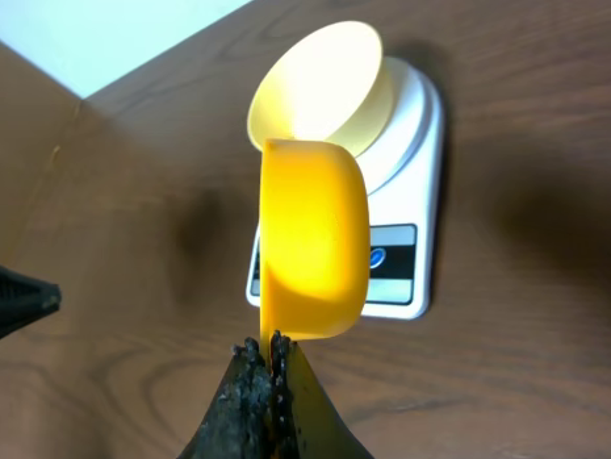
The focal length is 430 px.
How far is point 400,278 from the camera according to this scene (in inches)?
11.34

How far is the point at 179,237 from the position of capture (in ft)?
1.580

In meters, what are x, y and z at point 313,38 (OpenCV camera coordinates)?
(0.006, -0.155, 0.348)

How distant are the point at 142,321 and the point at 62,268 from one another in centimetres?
26.9

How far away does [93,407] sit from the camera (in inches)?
17.02

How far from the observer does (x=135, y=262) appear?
511 mm

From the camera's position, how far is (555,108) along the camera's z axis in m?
0.302

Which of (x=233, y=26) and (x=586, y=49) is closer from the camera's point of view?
(x=586, y=49)

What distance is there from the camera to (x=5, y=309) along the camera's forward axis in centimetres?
25.5

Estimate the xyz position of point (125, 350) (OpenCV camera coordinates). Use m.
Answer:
(-0.197, 0.132, 0.445)

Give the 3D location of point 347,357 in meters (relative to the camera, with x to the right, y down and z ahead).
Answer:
(0.028, 0.089, 0.302)

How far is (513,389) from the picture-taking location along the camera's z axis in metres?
0.242

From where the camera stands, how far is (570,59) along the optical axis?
31.2 cm

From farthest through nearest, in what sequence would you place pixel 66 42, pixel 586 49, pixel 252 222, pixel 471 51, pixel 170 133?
pixel 66 42
pixel 170 133
pixel 252 222
pixel 471 51
pixel 586 49

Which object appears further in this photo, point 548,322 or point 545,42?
point 545,42

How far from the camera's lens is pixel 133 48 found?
783mm

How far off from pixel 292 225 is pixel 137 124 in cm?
67.8

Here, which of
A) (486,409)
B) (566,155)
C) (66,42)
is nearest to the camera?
(486,409)

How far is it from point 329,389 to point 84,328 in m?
0.366

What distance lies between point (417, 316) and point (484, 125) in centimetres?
15.0

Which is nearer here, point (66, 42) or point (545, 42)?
point (545, 42)

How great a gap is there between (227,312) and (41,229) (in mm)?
566

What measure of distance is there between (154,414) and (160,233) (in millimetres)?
214
